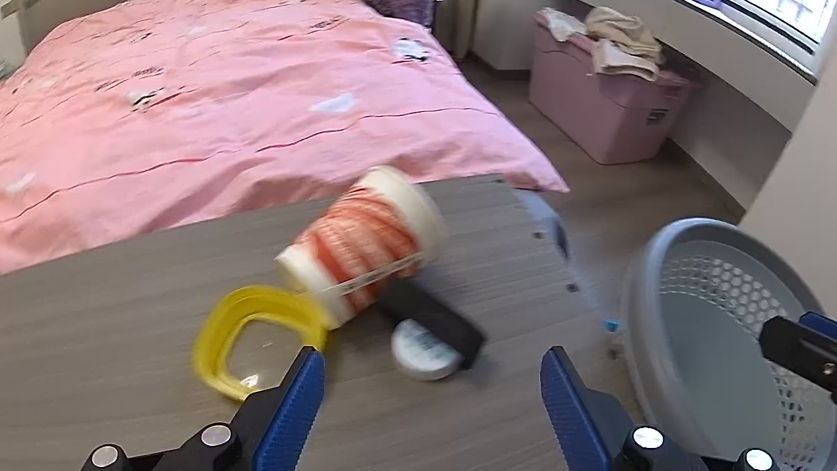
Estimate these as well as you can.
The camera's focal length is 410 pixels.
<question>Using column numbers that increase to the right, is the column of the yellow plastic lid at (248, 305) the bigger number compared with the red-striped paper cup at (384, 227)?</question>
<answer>No.</answer>
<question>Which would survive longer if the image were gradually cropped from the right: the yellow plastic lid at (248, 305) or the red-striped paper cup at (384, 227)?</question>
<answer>The yellow plastic lid.</answer>
